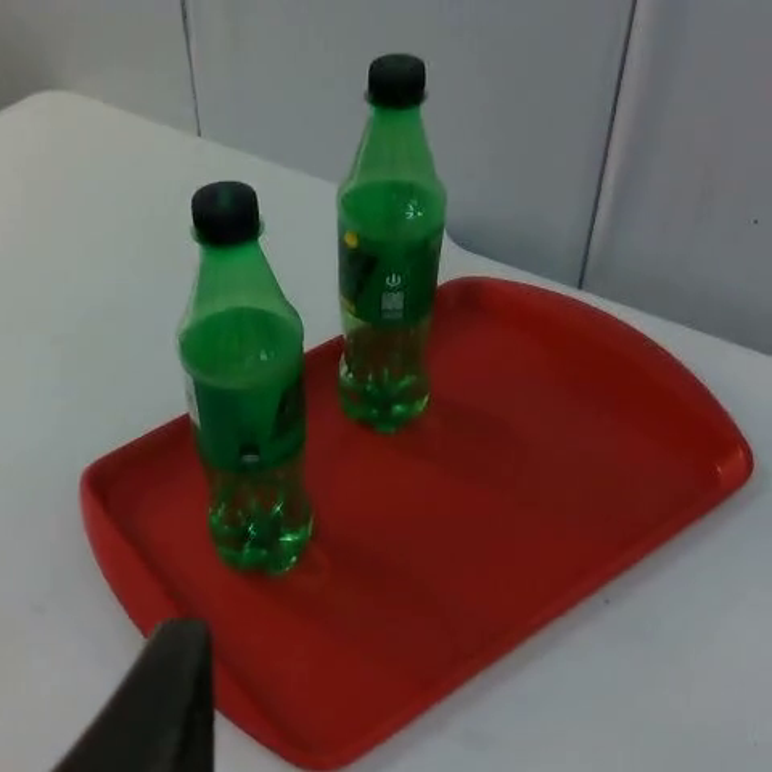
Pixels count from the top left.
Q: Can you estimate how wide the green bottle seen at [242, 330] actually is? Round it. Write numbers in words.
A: Two inches
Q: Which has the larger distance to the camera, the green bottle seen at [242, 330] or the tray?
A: The tray
